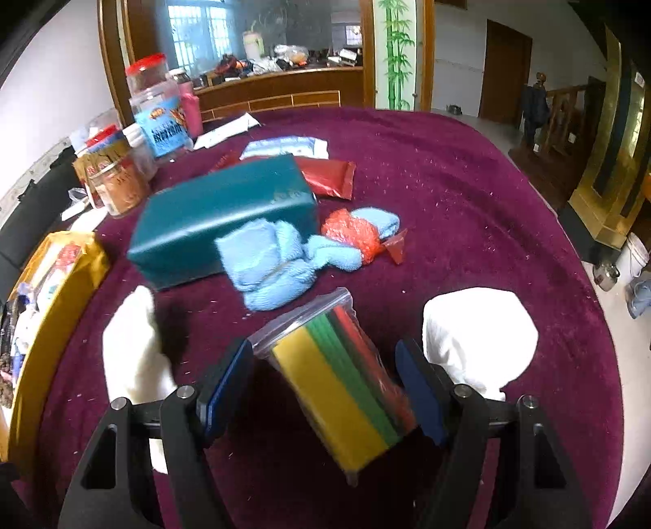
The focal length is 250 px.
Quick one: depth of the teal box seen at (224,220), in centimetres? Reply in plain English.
Measured from the camera, the teal box seen at (224,220) is 15.3 centimetres away.
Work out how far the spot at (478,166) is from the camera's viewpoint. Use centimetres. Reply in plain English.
The spot at (478,166) appears at a camera distance of 29.2 centimetres.
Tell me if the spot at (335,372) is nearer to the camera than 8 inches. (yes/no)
Yes
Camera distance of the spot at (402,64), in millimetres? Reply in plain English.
The range from the camera to the spot at (402,64) is 811 millimetres.
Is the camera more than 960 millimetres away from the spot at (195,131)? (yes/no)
No
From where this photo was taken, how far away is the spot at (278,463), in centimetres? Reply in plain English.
From the lens, the spot at (278,463) is about 10.2 centimetres away.
